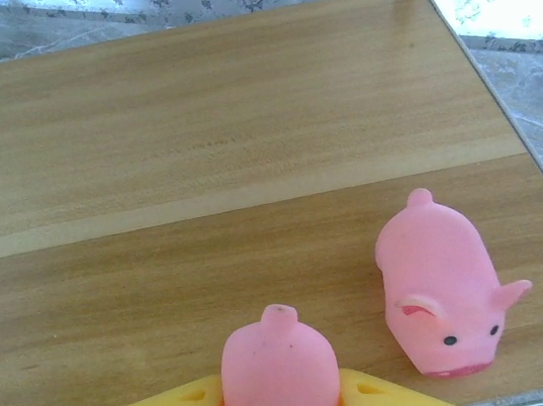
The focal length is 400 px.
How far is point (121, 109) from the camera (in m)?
0.175
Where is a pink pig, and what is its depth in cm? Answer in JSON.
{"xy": [277, 368], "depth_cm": 7.5}
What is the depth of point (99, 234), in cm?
14.4
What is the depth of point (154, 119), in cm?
17.0
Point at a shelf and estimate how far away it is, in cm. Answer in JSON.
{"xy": [204, 241], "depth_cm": 13.9}
